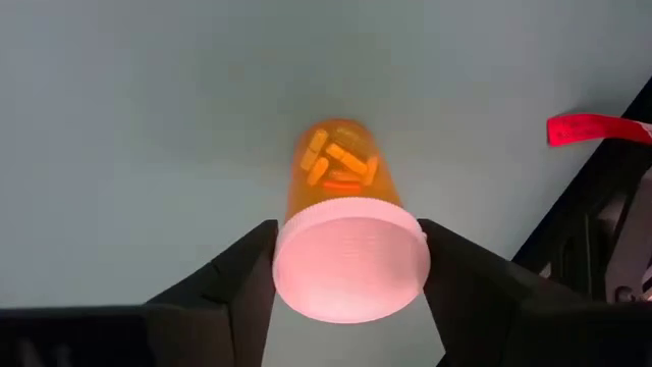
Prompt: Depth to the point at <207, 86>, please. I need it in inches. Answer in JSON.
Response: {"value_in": 5.1}

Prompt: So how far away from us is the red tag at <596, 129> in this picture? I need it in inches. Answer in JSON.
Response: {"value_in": 5.2}

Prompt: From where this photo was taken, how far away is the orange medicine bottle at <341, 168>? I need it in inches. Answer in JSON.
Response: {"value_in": 4.4}

